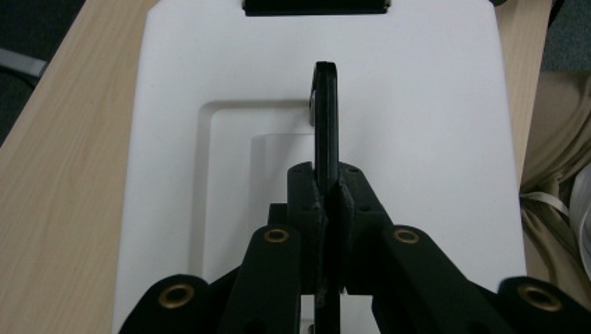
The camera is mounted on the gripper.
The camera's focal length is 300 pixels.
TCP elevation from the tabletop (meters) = 0.221
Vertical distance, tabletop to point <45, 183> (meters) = 0.000
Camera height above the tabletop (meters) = 0.333
